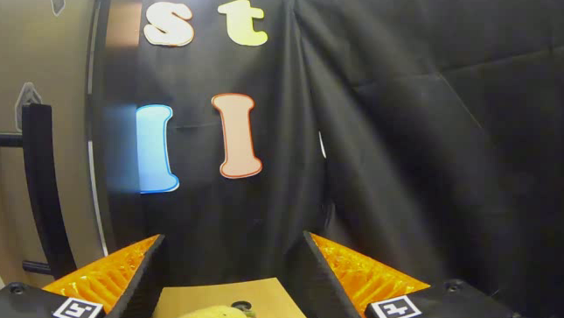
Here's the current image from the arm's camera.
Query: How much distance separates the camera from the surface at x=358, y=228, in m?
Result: Roughly 0.914 meters
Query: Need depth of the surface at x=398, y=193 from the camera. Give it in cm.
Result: Roughly 78.3 centimeters
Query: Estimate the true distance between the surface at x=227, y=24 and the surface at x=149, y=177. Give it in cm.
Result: Roughly 71.5 centimeters
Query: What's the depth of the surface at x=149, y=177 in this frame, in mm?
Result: Roughly 720 millimeters
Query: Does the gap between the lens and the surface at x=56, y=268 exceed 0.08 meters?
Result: Yes
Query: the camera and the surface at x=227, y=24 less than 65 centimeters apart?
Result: No
